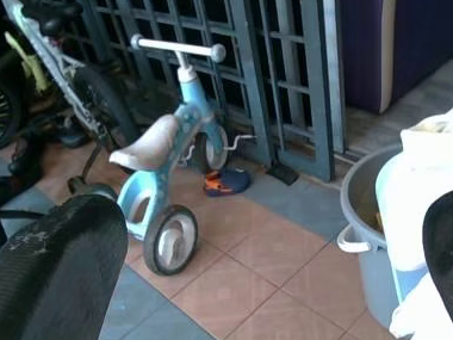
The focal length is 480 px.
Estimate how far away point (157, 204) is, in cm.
121.1
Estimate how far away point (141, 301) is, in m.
1.130
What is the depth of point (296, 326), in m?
1.006
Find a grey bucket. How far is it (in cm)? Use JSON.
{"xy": [359, 238], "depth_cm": 83.3}
